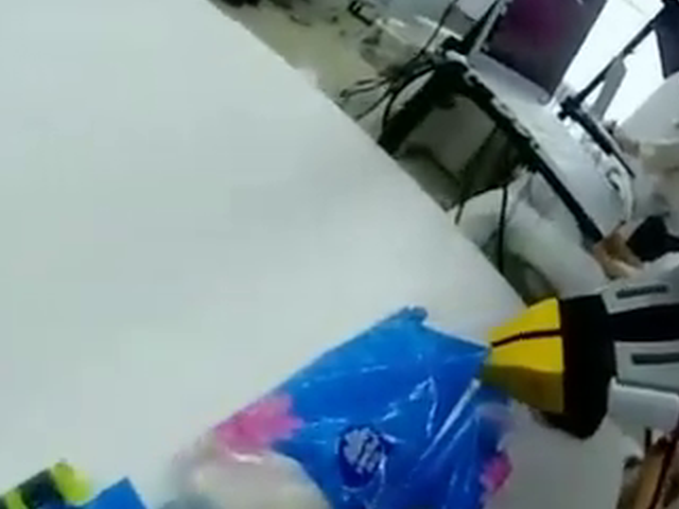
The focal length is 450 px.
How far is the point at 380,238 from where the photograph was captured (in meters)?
0.338

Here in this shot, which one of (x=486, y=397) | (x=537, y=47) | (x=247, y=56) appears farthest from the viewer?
(x=537, y=47)

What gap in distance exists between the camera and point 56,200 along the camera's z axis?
206 millimetres

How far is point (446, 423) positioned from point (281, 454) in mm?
70

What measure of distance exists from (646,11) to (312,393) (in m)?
4.686

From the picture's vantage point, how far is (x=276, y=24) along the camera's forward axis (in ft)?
10.174

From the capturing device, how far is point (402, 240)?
35.2cm

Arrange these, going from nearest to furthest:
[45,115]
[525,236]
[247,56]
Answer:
1. [45,115]
2. [247,56]
3. [525,236]

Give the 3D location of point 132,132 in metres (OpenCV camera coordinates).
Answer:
(-0.138, -0.086, 0.272)

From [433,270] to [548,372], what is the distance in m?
0.193

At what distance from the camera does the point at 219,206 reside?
26.7 cm

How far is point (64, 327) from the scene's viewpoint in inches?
6.53

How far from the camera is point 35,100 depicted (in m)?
0.245

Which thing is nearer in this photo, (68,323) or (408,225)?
(68,323)

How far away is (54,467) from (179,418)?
5.8 cm

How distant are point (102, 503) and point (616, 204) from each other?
672 mm

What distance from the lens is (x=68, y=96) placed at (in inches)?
10.45

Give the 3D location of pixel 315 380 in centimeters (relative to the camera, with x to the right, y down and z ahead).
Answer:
(-0.8, 4.0, 13.9)

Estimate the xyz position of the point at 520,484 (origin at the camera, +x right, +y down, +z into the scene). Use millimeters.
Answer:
(119, 144, 244)

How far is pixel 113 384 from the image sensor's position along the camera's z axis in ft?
0.531

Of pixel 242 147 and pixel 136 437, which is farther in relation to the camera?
pixel 242 147

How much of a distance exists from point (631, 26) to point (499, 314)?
4363 mm

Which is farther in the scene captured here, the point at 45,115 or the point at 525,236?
the point at 525,236
